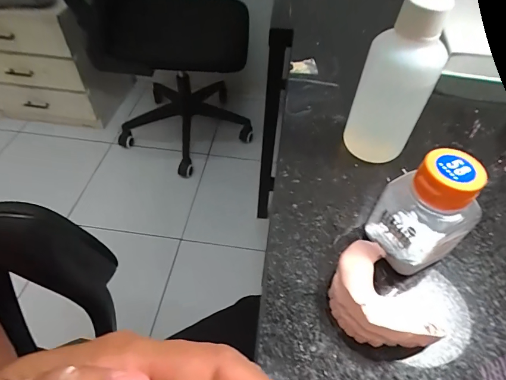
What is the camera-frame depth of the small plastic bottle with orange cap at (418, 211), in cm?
19.1
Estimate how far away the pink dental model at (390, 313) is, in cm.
18.5
